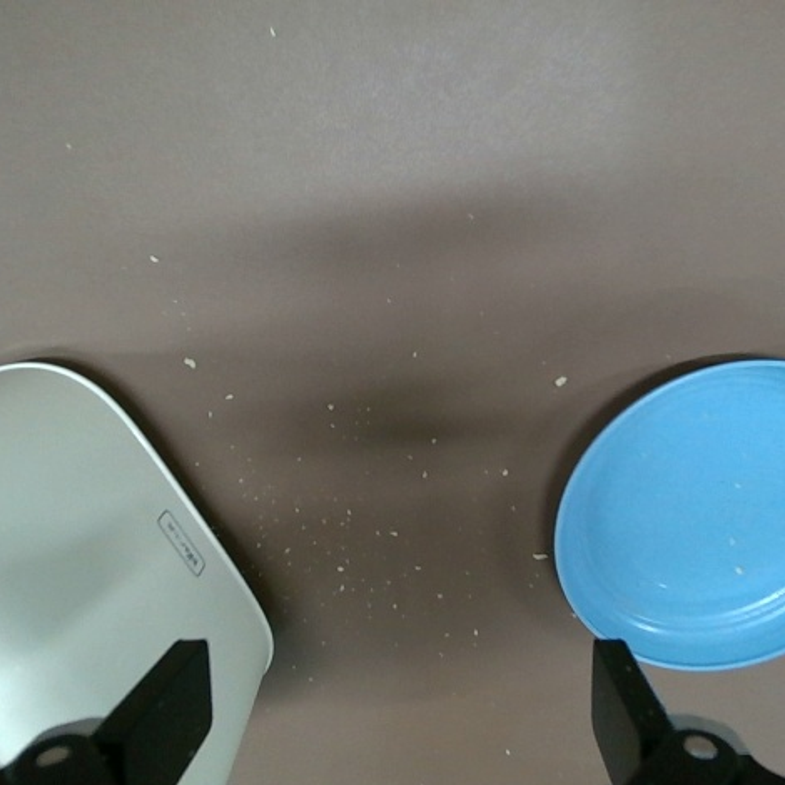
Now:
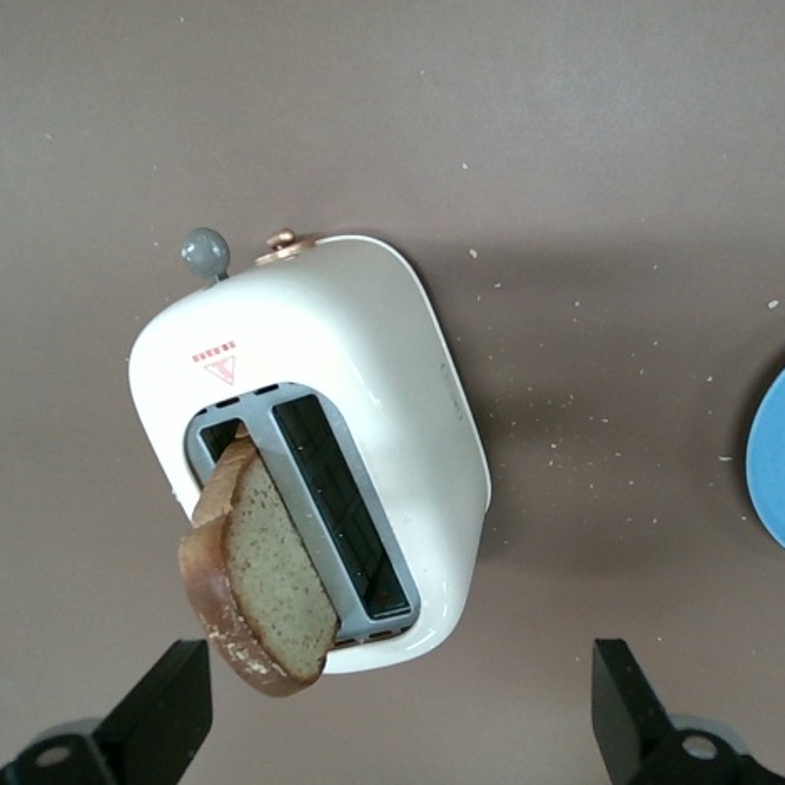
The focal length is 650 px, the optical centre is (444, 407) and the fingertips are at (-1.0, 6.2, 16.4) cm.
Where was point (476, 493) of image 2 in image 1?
[248, 652]
